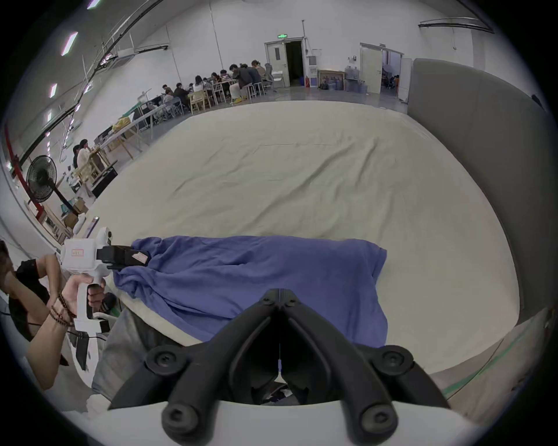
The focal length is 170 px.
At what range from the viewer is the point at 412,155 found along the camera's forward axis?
1.473ft

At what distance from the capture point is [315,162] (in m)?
0.443

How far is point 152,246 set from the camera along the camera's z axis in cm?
30.1

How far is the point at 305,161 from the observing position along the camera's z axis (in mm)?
452

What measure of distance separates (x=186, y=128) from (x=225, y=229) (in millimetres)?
1147

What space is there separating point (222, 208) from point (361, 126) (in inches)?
27.91

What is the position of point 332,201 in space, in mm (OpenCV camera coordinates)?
(116, -47, 345)

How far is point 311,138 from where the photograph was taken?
55.1 centimetres

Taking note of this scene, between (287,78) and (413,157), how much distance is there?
7.191 m

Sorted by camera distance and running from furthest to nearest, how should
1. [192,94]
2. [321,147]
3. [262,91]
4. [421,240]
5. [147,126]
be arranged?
[147,126]
[262,91]
[192,94]
[321,147]
[421,240]

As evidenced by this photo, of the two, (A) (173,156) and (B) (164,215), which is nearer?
(B) (164,215)

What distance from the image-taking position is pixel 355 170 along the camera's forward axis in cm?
40.6

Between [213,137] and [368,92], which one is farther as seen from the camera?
[368,92]

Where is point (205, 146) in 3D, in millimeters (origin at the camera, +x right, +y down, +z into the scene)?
(-327, -344, 640)

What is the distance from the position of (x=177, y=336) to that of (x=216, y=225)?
0.235 metres

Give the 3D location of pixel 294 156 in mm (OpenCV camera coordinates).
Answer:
(48, -206, 478)

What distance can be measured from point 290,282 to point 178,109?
680.4 centimetres

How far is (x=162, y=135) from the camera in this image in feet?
3.423

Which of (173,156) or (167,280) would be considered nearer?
(167,280)

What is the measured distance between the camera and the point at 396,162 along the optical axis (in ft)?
1.388

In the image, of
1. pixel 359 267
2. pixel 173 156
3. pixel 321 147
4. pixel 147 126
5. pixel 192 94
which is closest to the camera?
pixel 359 267

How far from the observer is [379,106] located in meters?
3.208

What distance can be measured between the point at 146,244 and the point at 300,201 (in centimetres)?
37.7
